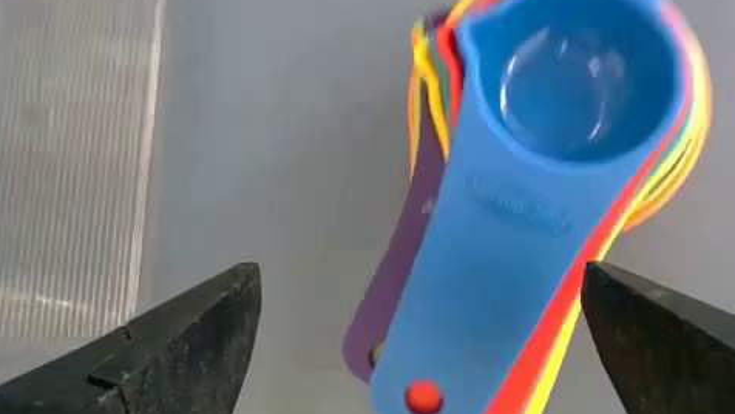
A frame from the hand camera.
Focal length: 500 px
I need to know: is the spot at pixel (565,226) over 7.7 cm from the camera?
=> yes
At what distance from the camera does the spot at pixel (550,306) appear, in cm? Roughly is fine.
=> 11 cm or so.
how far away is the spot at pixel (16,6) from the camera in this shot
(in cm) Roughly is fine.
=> Approximately 23 cm.
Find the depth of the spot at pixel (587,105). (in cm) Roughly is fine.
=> 12 cm from the camera.
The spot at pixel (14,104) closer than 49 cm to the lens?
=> yes
